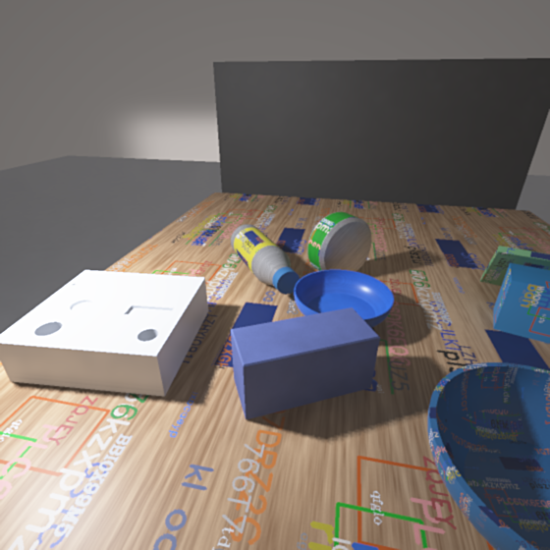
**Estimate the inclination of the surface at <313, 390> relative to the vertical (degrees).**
around 0 degrees

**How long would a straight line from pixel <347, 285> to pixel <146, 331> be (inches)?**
around 9 inches

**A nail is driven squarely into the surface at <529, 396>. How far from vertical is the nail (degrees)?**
around 63 degrees

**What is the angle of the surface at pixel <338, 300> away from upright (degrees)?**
around 90 degrees

